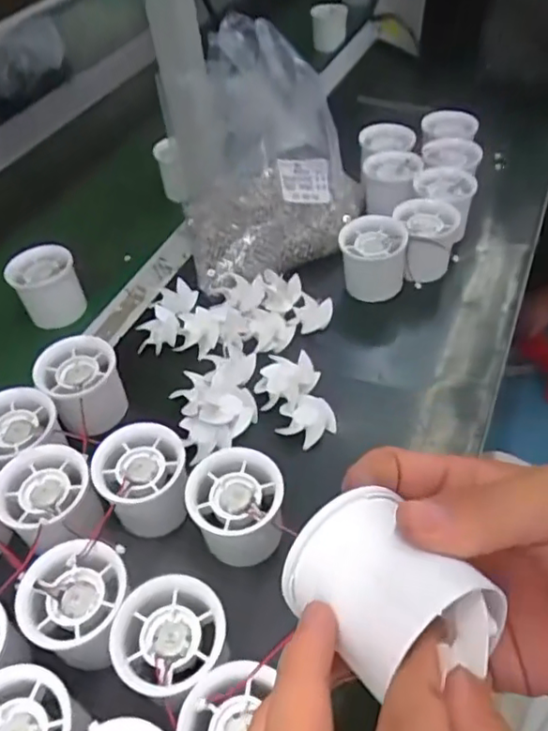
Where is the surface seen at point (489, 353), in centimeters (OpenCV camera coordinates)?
(17.2, -1.0, 47.5)

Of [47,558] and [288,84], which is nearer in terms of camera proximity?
[47,558]

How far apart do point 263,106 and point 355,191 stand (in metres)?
0.129

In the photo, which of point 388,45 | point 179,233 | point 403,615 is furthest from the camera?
point 388,45

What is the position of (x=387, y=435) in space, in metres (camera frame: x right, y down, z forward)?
(0.083, 0.052, 0.436)

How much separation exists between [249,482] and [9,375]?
0.559m

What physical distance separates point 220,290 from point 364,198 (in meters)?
0.190

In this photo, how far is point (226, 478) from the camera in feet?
1.177

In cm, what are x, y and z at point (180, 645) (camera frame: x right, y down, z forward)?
(-4.7, 14.2, 30.2)

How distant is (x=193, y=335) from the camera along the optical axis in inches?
19.11

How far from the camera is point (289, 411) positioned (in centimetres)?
43.9

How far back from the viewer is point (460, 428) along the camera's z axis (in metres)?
0.428

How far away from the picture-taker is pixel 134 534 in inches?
15.24

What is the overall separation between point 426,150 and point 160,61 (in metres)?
0.268

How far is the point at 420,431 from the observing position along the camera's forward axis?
0.435m

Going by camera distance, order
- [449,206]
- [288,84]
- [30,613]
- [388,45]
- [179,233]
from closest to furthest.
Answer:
1. [30,613]
2. [288,84]
3. [449,206]
4. [179,233]
5. [388,45]

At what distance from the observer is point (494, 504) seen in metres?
0.200

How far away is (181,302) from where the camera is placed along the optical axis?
0.525m

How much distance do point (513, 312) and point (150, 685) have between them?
0.408m

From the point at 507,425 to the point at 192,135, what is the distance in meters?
1.307

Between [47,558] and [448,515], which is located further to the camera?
[47,558]

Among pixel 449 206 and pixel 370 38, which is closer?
pixel 449 206

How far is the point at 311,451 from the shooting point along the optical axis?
0.423 m
